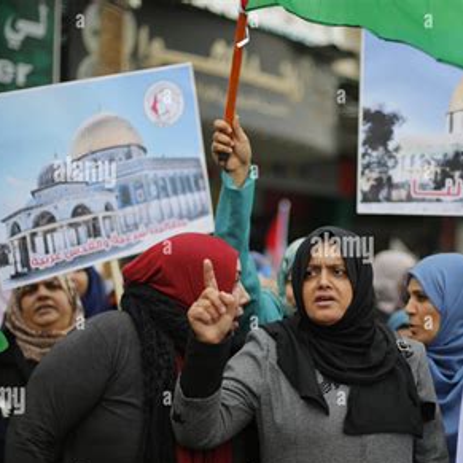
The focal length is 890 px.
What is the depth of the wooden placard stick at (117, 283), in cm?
350.4
